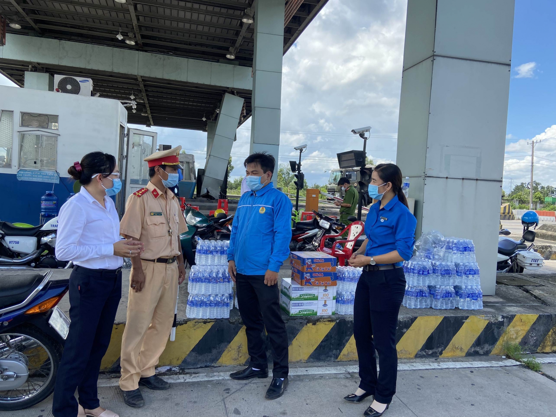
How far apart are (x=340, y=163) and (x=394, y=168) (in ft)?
25.3

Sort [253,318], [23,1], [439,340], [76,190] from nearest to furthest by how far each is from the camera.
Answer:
[253,318] → [439,340] → [76,190] → [23,1]

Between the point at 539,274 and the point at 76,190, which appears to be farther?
the point at 76,190

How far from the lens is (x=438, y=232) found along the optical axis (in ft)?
16.6

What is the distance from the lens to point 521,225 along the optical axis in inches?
1000

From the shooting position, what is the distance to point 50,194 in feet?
27.8

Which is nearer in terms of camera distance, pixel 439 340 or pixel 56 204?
pixel 439 340

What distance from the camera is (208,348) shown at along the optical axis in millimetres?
3592

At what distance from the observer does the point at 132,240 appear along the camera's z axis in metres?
2.63

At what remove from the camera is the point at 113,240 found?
2.60 m

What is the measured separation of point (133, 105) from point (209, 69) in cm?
700

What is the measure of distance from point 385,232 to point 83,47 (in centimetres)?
1689

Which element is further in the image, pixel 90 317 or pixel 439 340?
pixel 439 340

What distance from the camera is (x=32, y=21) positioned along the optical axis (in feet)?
45.6

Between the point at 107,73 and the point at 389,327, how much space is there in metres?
17.5

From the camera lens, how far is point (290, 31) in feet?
46.7

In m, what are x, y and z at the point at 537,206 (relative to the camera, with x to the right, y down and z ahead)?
(31.19, -0.30, 45.50)

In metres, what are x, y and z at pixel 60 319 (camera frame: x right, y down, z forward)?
(-1.62, 0.83, 2.83)

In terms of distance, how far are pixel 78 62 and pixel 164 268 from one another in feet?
52.3

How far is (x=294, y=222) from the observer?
899 centimetres

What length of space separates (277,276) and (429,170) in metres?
3.09

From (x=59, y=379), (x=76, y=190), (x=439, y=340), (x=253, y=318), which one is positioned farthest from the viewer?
(x=76, y=190)

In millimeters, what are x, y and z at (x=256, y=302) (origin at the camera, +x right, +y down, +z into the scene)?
(-191, 833, 3357)
